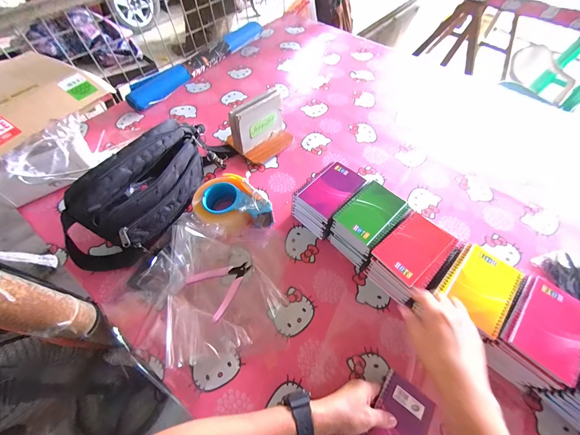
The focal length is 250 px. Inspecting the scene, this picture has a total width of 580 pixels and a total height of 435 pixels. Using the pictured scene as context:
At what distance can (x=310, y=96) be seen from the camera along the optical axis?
2.681 feet

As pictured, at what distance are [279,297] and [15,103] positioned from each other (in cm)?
66.2

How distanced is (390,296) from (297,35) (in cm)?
104.4

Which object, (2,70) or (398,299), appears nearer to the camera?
(398,299)

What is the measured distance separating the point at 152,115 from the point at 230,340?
0.686 m

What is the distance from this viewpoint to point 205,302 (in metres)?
0.481

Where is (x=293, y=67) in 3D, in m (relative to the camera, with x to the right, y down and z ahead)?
(0.012, -0.537, 0.910)

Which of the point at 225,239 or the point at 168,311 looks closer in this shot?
the point at 168,311

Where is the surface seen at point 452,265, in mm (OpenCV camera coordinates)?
(277, 83, 434)

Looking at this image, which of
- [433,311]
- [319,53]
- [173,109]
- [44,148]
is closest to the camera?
[433,311]

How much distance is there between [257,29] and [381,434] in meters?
1.223

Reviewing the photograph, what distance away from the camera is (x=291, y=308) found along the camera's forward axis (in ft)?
1.572

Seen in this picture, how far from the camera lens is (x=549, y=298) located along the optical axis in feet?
1.302

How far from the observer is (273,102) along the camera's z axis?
63.3cm

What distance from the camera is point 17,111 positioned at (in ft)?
1.722

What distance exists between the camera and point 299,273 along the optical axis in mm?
514

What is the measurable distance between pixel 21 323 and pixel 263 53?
3.285ft

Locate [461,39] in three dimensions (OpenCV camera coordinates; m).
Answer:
(1.166, -1.211, 1.726)

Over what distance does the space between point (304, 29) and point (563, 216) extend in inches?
42.06

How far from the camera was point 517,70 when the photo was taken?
65.40 inches

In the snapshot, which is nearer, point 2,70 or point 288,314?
point 288,314

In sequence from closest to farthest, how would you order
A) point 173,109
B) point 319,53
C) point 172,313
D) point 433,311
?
point 433,311 → point 172,313 → point 173,109 → point 319,53

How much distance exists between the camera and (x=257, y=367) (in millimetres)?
433
